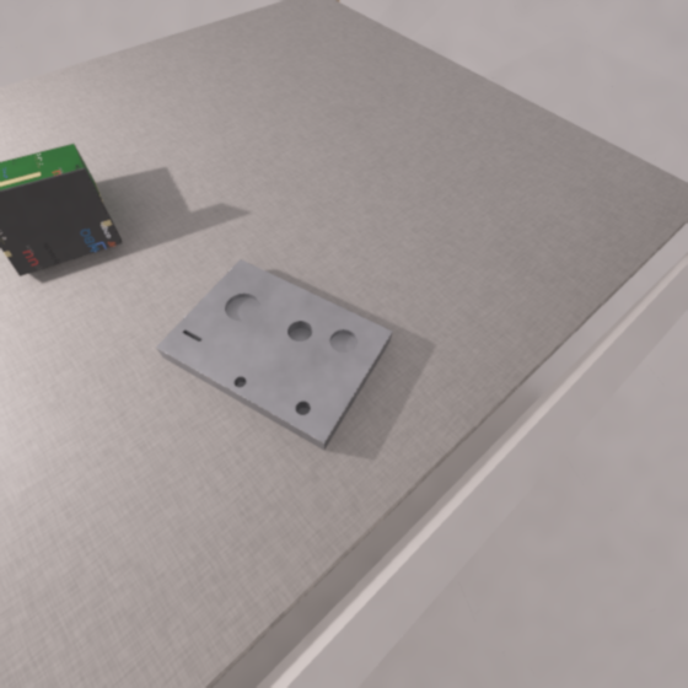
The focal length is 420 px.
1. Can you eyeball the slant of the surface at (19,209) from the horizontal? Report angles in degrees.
61 deg
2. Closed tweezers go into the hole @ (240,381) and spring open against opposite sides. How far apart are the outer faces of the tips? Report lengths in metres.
0.01 metres
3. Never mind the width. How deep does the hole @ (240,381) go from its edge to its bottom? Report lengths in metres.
0.01 metres
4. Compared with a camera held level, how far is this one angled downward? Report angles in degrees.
58 deg
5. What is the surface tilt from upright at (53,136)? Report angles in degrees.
90 deg
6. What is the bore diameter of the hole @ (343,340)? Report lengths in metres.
0.03 metres
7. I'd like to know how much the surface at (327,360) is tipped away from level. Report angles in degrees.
0 deg
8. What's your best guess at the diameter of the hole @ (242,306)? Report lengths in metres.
0.03 metres
